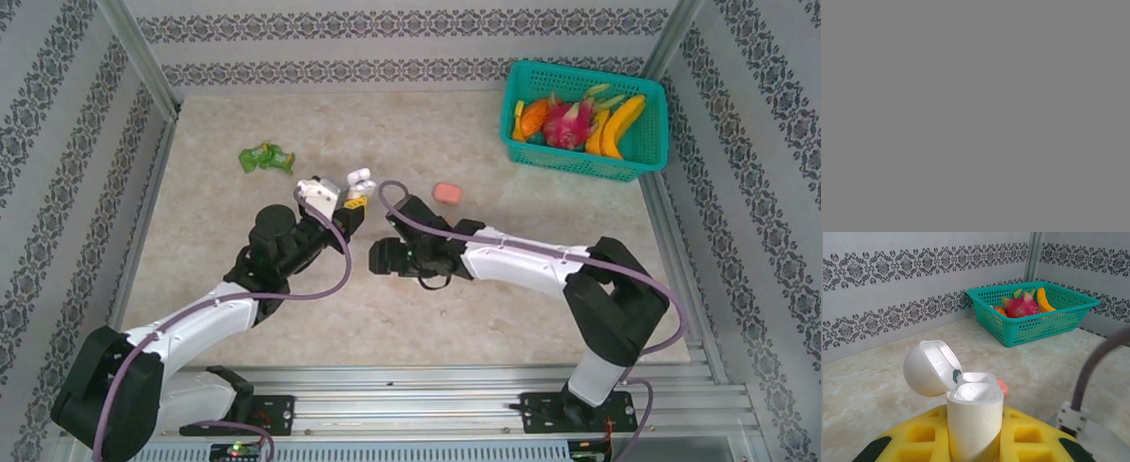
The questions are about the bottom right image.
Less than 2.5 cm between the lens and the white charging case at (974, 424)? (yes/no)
No
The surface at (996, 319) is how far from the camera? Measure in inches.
20.1
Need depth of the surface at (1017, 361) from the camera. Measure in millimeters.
482
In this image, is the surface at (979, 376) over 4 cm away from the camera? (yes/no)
Yes
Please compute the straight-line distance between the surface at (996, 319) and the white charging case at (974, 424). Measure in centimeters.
46.3
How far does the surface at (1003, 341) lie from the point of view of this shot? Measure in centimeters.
52.9
